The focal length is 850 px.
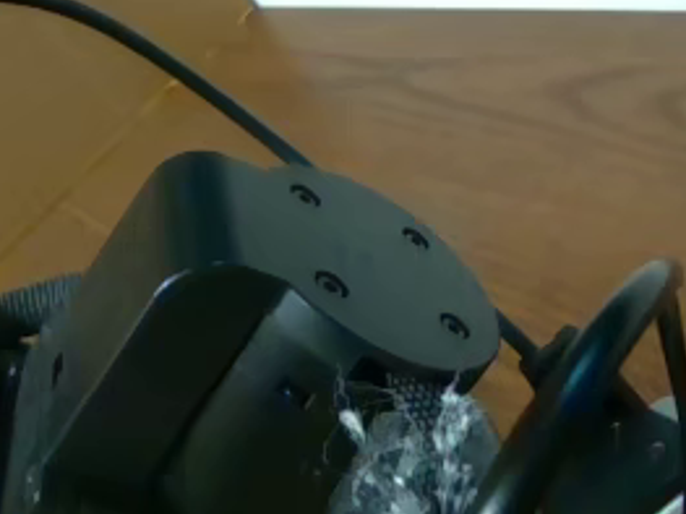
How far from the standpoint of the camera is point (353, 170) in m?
0.69

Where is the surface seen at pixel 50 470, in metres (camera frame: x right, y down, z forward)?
(-0.046, 0.034, 0.141)

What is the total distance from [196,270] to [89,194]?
81.0cm

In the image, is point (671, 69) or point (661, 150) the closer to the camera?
point (661, 150)

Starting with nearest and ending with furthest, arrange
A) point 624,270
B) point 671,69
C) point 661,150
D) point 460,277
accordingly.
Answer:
point 460,277 < point 624,270 < point 661,150 < point 671,69

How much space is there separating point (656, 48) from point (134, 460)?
56.4 cm

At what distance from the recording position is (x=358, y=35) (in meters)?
0.84

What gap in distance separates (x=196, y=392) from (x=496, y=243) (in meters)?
0.44

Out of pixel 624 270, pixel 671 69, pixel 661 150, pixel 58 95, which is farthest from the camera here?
pixel 58 95

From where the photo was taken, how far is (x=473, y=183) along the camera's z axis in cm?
60.6

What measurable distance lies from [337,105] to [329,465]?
25.63 inches

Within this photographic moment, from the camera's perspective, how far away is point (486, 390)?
48.4 centimetres

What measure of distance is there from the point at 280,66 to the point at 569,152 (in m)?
0.39

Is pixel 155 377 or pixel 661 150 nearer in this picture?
pixel 155 377

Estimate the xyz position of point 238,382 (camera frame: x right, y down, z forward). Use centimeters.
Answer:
(-1.6, 2.0, 13.8)

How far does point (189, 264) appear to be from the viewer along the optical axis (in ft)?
0.41

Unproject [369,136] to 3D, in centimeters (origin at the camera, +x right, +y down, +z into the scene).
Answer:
(2.3, -10.2, 71.2)

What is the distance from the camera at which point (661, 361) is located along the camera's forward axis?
0.44 metres

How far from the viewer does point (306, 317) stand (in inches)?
5.18

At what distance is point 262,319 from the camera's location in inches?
5.25

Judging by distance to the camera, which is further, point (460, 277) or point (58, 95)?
point (58, 95)

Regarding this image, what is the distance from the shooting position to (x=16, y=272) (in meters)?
0.86

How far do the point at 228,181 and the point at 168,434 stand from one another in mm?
43
